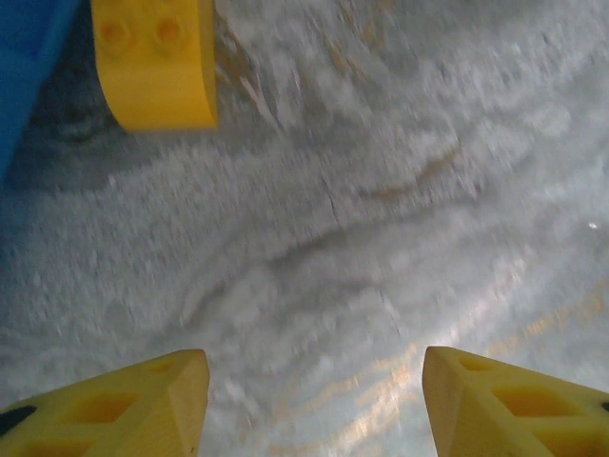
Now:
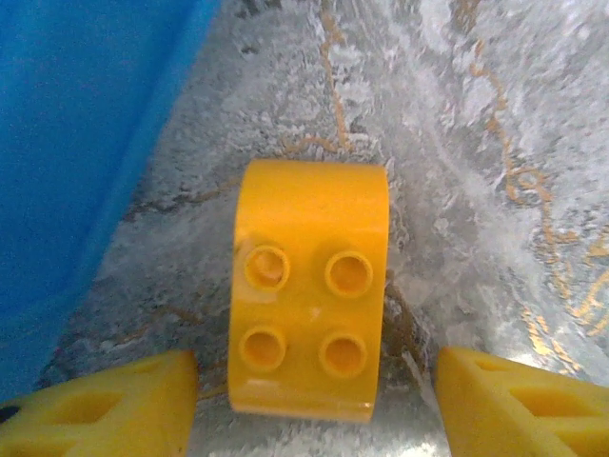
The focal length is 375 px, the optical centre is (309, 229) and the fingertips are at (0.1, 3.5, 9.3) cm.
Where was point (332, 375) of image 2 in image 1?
[163, 46]
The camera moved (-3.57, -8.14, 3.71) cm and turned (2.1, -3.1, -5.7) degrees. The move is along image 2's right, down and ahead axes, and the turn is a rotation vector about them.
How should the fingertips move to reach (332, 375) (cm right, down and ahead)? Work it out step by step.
Match in image 1: (163, 46)
Lens distortion: small
Corrected for the turn = (163, 46) rotated by (-2.1, 3.1, 5.7) degrees = (206, 54)
Shift in y = 54 - 375 = -321 px
Pixels from centre = 54 - 229 = -175 px
Depth = (focal length · move down - pixels from centre · move ahead) / shift = (375 · (-8.14) - (-175) · 3.71) / (-321) = (-3052.5 - (-649.25)) / (-321) = -2403.25 / (-321) = 7.5 cm
Right of the camera = (x - centre x) · depth / focal length = (332 - 309) · 7.5 / 375 = 0.5 cm
Down from the camera = (y - centre y) · depth / focal length = (375 - 229) · 7.5 / 375 = 2.9 cm
From the fingertips = (right, down, depth) - fingertips = (0.5, 2.9, 7.5) - (0.1, 3.5, 9.3) = (0.4, -0.6, -1.8) cm
Between the fingers? maybe
